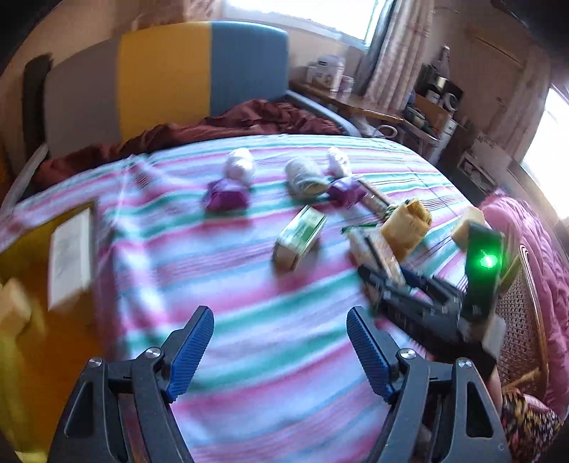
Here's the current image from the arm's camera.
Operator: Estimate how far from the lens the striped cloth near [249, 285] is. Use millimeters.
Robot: approximately 212 millimeters
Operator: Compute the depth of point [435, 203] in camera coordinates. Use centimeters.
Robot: approximately 42.6 centimeters
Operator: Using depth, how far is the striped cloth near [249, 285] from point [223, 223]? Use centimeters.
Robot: approximately 8.9 centimeters
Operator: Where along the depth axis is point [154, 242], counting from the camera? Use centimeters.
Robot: approximately 22.4 centimeters
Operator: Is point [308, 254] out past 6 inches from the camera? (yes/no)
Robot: yes
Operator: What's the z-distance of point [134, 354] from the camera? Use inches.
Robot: approximately 5.7 inches
